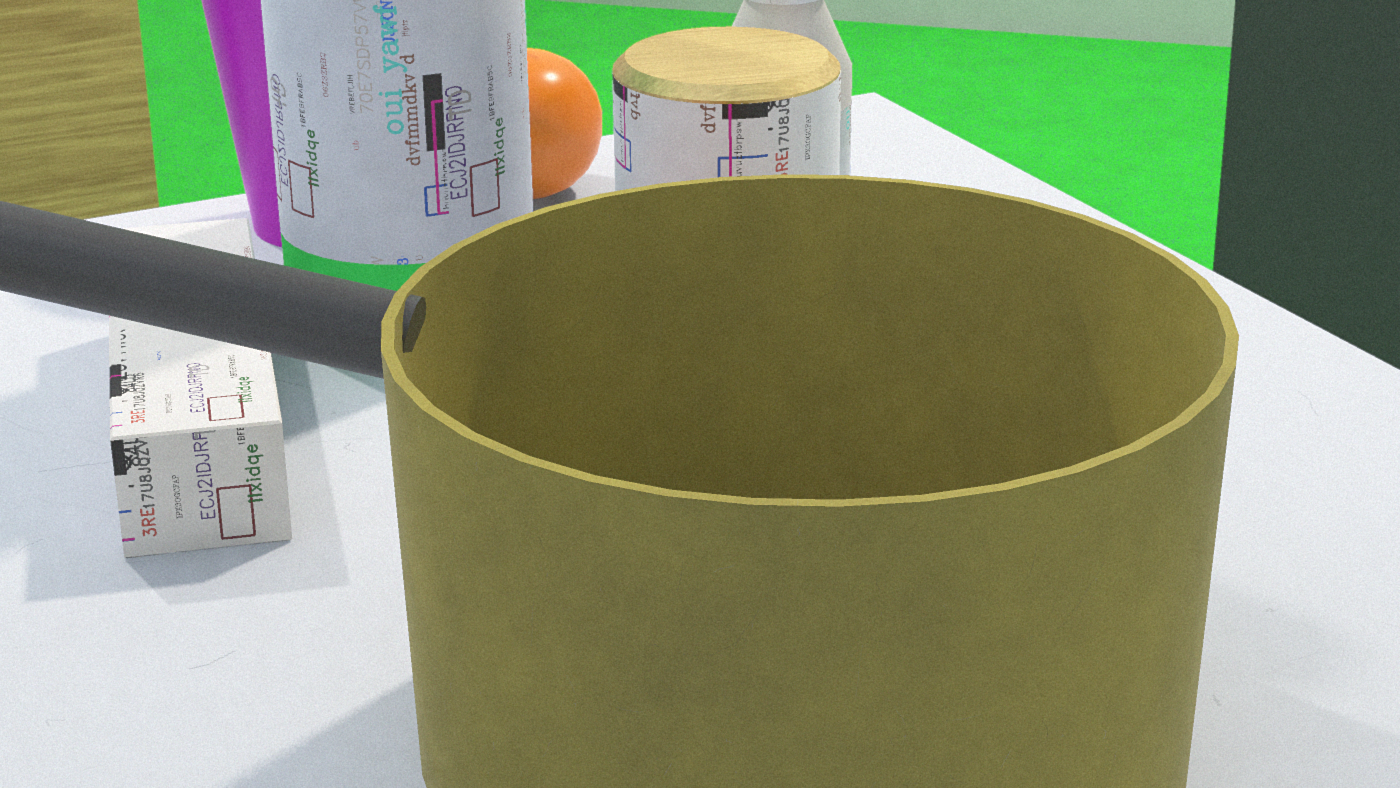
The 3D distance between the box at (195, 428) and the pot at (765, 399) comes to 0.164 m.
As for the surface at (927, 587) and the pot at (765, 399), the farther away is the pot at (765, 399).
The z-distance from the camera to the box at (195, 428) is 0.698 m.
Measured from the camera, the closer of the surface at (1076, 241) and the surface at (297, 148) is the surface at (1076, 241).
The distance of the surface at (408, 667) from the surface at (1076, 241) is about 0.210 m.
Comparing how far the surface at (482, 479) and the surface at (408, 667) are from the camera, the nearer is the surface at (482, 479).
